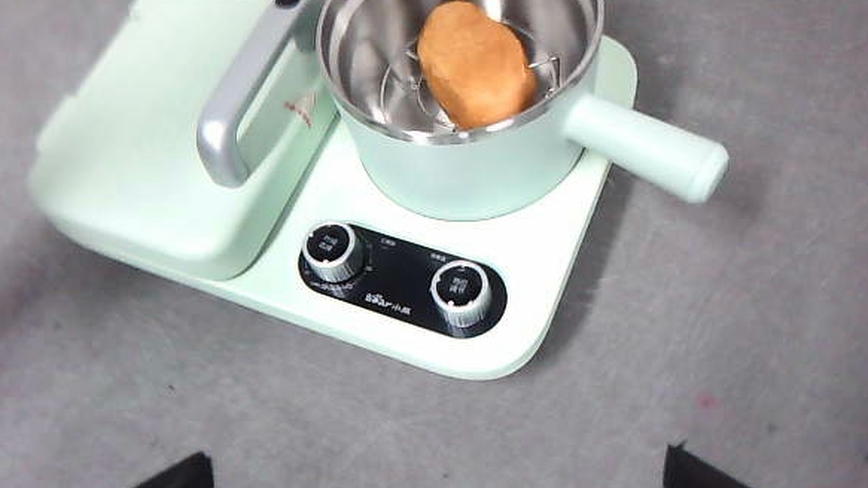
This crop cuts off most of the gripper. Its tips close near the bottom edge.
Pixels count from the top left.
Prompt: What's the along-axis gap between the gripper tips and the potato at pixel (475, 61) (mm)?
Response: 282mm

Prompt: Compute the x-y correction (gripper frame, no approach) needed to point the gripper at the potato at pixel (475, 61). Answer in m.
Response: right 0.020m and up 0.067m

